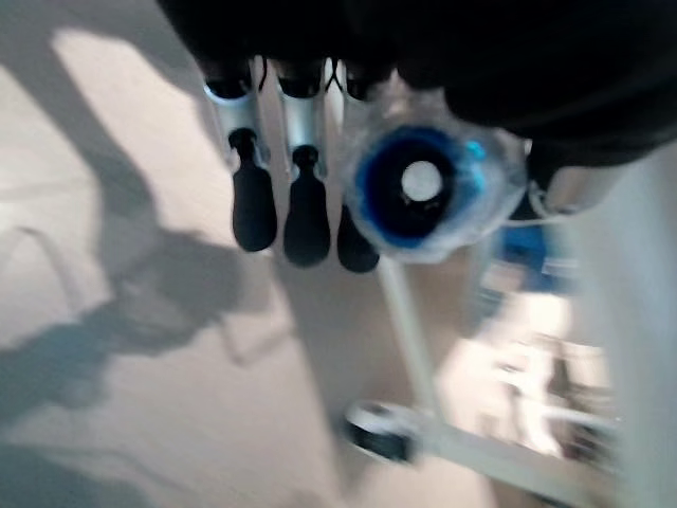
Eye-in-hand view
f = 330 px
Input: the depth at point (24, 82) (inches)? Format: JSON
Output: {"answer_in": 14.7}
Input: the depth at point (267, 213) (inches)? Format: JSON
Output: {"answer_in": 4.9}
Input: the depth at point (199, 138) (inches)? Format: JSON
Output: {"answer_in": 19.8}
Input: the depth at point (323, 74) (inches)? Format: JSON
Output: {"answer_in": 4.9}
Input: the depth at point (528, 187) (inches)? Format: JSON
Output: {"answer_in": 3.8}
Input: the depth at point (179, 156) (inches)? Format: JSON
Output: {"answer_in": 18.9}
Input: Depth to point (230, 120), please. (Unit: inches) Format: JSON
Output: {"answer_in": 4.8}
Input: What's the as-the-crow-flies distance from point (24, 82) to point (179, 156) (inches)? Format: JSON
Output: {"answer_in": 6.8}
